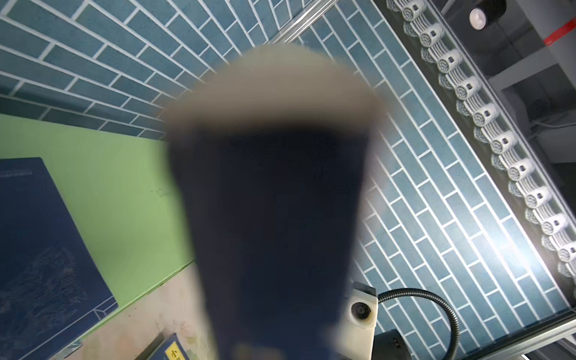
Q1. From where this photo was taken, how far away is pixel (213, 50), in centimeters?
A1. 61 cm

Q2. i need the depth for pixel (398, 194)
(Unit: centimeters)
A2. 71 cm

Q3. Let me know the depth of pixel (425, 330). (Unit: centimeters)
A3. 72 cm

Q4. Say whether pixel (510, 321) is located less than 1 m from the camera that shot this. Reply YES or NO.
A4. YES

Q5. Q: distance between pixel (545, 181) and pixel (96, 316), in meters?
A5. 0.93 m

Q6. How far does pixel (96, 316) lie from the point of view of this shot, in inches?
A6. 7 in

